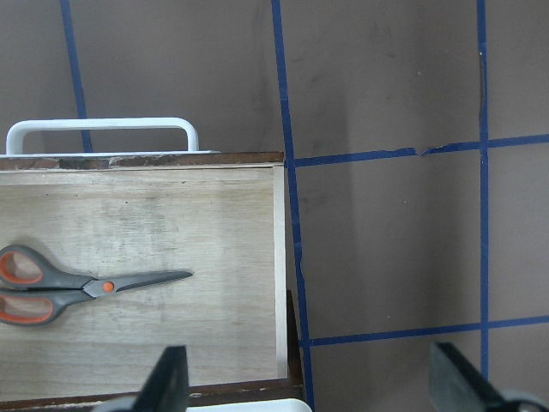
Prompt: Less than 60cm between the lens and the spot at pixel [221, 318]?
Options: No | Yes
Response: Yes

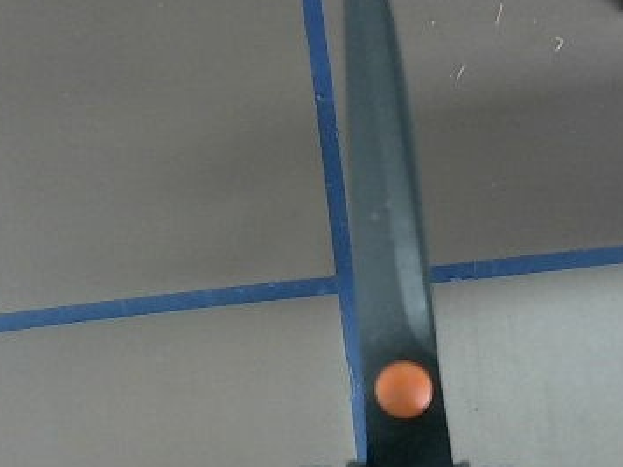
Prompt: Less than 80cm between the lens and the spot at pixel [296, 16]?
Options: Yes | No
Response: Yes

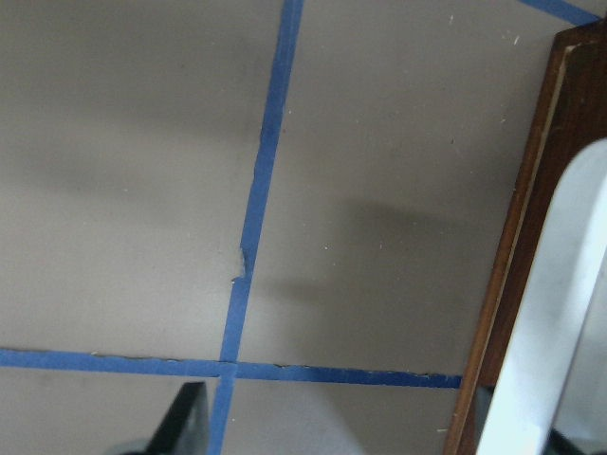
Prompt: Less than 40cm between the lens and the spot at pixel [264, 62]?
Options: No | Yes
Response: Yes

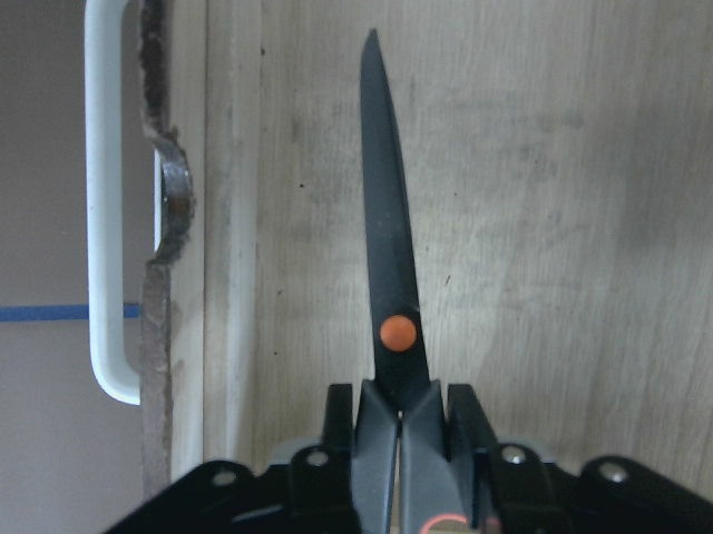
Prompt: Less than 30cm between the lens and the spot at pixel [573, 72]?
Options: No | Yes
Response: Yes

